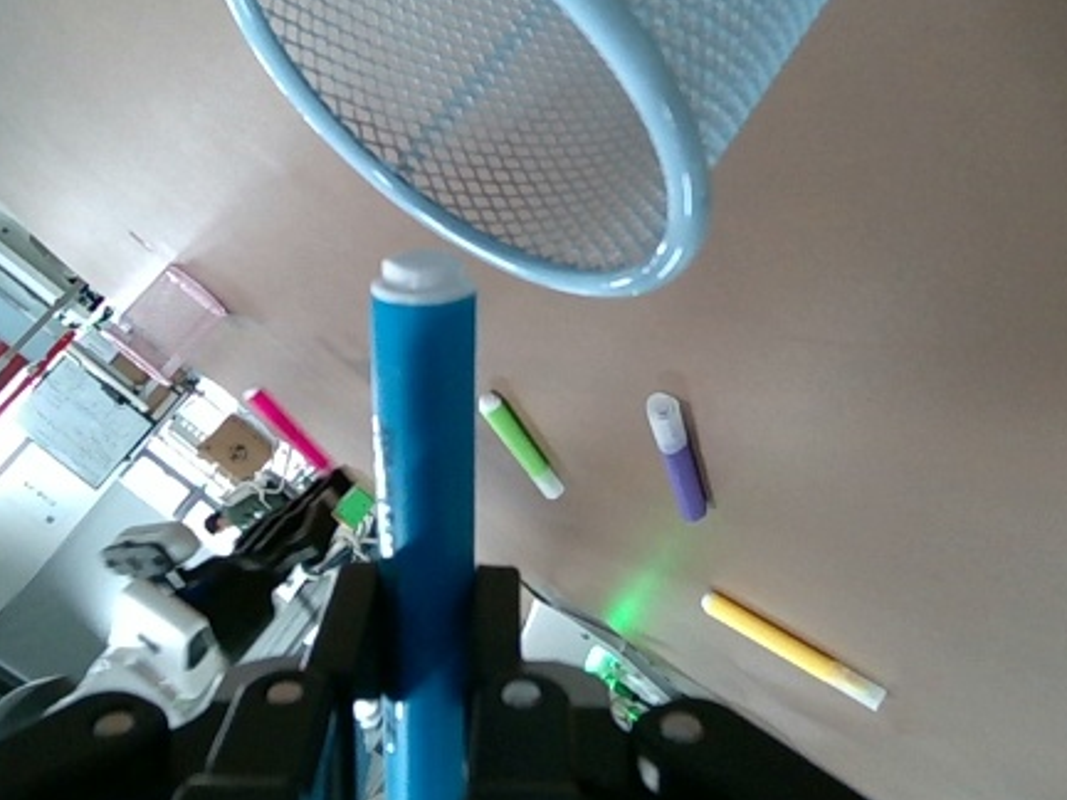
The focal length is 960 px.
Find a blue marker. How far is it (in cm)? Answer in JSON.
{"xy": [426, 544], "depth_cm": 14.3}
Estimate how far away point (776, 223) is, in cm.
28.6
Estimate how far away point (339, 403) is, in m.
1.027
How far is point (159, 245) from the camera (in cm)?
95.5
